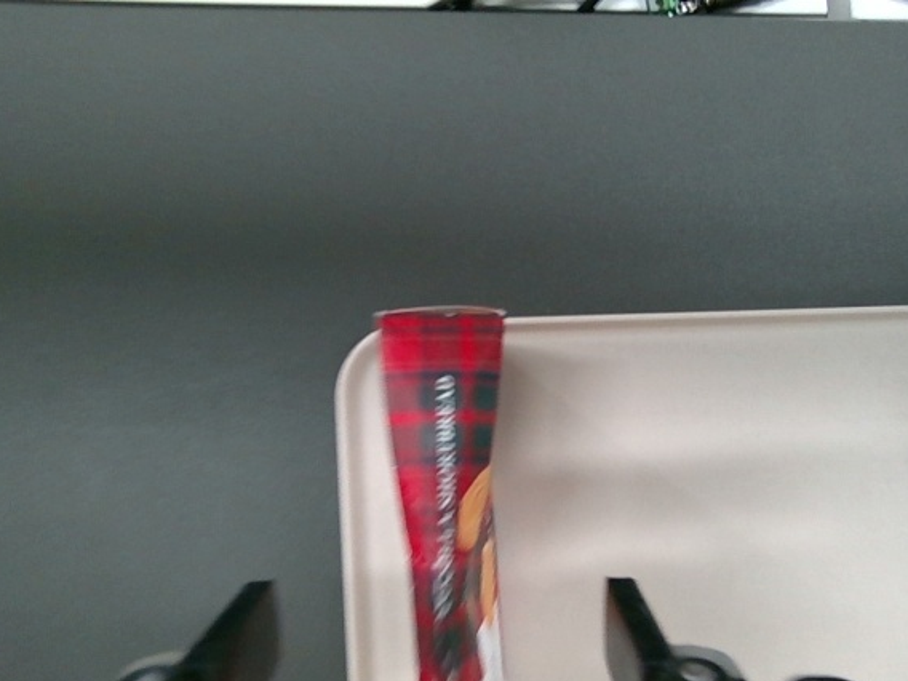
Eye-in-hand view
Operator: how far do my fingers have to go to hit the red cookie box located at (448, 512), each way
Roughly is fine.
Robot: 0 centimetres to the right, 1 centimetre up, 2 centimetres forward.
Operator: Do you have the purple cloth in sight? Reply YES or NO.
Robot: NO.
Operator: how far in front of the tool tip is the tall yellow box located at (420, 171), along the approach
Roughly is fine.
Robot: No tall yellow box visible.
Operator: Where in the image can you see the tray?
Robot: (734, 481)
